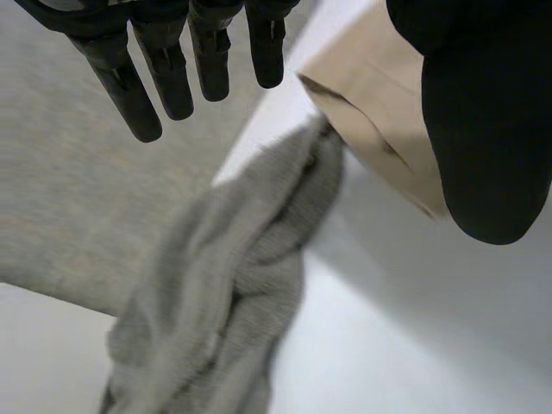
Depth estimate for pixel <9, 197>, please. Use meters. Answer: Measured from the camera, pixel <9, 197> is 0.503m away.
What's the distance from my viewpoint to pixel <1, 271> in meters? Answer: Looking through the camera, pixel <1, 271> is about 0.529m away.
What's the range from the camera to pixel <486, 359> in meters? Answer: The depth at pixel <486, 359> is 0.129m.
